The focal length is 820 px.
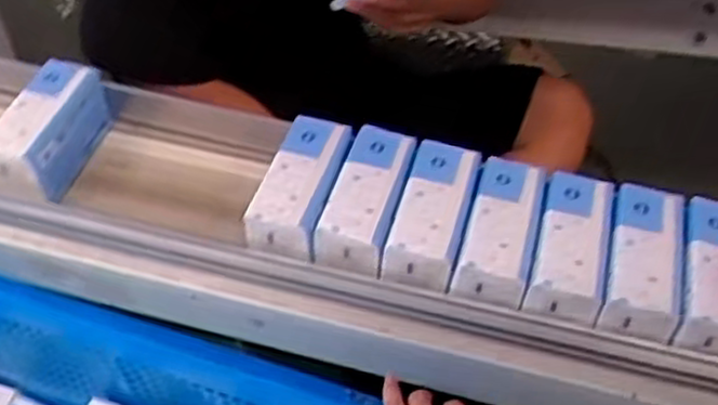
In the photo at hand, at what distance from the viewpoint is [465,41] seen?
1874 millimetres

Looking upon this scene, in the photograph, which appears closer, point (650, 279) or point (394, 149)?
point (650, 279)

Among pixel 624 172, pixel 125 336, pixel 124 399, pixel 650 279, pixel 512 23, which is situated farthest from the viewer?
pixel 624 172

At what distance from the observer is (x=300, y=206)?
76.4 centimetres

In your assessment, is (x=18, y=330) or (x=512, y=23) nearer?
(x=18, y=330)

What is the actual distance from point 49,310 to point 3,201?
0.12 meters

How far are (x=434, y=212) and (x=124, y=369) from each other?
0.36 meters

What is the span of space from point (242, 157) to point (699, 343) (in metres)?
0.52

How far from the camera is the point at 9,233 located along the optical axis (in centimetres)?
86.1

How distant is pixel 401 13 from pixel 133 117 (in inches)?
12.96

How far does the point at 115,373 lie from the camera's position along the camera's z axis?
2.842ft

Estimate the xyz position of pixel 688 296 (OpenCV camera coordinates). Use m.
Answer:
(0.285, 0.081, 0.705)

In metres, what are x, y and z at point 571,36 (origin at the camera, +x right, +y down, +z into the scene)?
(0.386, -0.301, 1.480)

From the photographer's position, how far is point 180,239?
795 mm

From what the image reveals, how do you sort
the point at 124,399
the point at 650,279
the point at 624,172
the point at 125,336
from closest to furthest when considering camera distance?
1. the point at 650,279
2. the point at 125,336
3. the point at 124,399
4. the point at 624,172

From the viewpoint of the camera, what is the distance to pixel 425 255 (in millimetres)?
742

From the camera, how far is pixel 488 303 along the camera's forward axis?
744 millimetres

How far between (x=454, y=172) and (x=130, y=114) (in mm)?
386

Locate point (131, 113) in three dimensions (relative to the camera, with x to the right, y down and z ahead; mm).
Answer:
(-260, -102, 936)

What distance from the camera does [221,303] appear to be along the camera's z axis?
83.7 cm

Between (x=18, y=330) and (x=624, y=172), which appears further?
(x=624, y=172)

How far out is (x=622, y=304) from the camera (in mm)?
706
